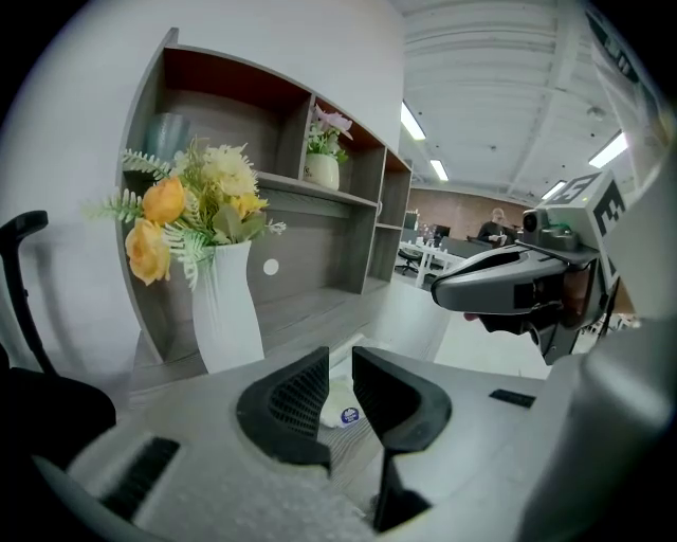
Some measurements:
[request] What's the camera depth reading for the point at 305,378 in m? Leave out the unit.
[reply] 0.077
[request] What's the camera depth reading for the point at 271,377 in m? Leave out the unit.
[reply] 0.067
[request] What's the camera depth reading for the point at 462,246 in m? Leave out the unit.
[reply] 1.987
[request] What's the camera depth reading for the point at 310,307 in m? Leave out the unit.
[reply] 0.476
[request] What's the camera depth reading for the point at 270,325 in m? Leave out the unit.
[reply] 0.368
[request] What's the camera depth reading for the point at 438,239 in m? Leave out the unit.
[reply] 3.830
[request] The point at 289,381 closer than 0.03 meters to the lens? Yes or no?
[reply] no
